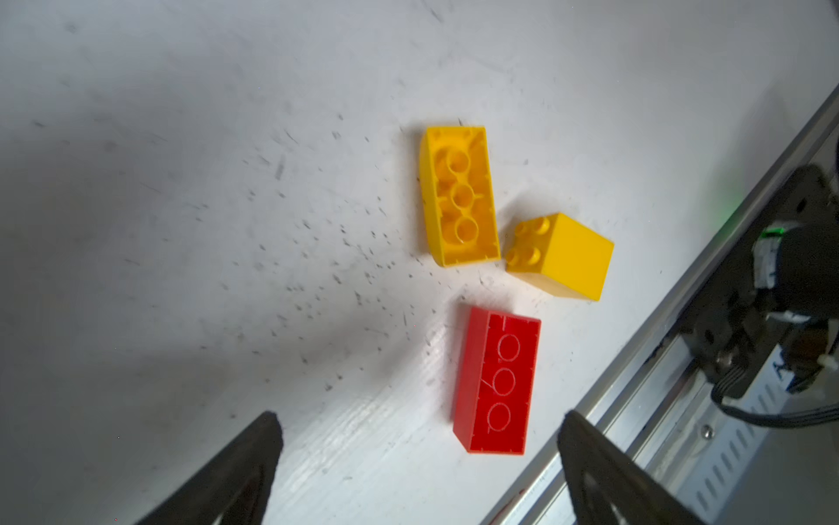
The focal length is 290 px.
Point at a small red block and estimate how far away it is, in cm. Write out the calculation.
Position in the image: (502, 336)
Endpoints: (459, 378), (532, 387)
Size in pixels = √((532 − 459)² + (387 − 378)²) = 74 px
Physical size ≈ 3.7 cm
Depth = focal length × physical size / size in pixels = 290 × 3.7 / 74 = 14.5 cm
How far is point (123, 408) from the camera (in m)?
0.123
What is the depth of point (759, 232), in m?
0.223
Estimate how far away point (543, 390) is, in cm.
17.9
